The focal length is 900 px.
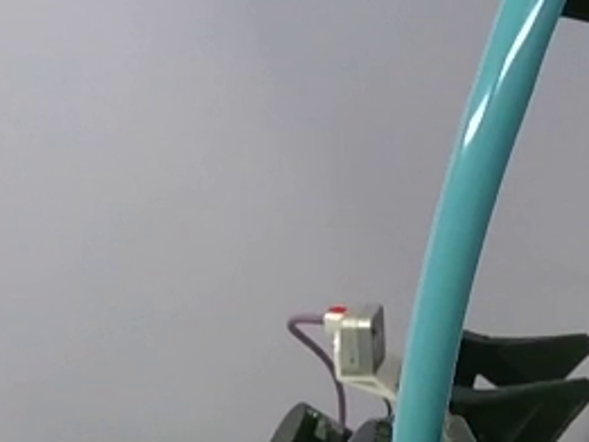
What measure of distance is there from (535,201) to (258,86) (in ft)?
0.97

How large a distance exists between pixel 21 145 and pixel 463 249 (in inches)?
32.94

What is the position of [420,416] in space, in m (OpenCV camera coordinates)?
(0.016, 0.025, 0.112)

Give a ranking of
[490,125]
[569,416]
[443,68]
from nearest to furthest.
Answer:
[490,125]
[569,416]
[443,68]

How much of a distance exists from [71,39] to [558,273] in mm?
524

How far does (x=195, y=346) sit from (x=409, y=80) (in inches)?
13.57

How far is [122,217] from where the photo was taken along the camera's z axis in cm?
90.8

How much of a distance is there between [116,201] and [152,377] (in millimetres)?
185

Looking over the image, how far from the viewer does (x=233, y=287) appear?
3.018 ft

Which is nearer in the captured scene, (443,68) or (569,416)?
(569,416)

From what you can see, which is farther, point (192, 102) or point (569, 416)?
point (192, 102)

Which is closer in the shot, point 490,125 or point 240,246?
point 490,125

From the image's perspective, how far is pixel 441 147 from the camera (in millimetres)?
885

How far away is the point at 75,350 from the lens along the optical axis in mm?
941

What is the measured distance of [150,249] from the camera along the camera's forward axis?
914 mm

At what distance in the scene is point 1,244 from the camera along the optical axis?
0.92 m

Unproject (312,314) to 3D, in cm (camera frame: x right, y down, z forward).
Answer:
(1.9, 9.6, 92.3)

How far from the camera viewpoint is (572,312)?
36.33 inches

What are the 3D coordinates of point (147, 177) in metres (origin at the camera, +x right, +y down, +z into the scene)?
(-0.137, -0.040, 0.899)

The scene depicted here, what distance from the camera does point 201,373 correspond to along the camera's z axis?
94.3cm

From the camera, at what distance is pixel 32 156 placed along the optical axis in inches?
35.39

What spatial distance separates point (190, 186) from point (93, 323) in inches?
6.84

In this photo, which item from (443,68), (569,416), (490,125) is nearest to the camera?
(490,125)
